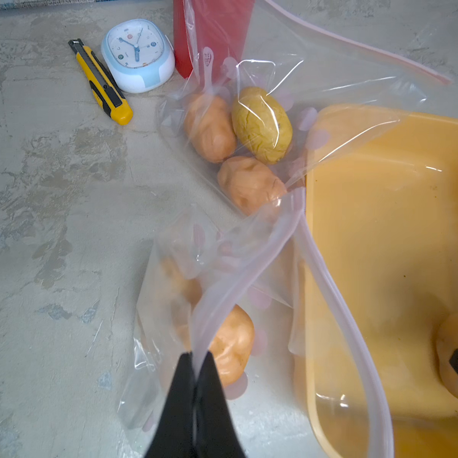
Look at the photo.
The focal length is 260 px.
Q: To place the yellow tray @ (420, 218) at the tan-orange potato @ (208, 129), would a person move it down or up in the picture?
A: up
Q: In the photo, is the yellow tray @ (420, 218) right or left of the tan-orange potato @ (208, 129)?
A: right
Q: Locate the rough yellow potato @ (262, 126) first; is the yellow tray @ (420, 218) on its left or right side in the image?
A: right
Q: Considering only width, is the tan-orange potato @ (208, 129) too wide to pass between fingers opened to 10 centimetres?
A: No.
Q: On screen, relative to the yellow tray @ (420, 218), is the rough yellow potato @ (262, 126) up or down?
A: up
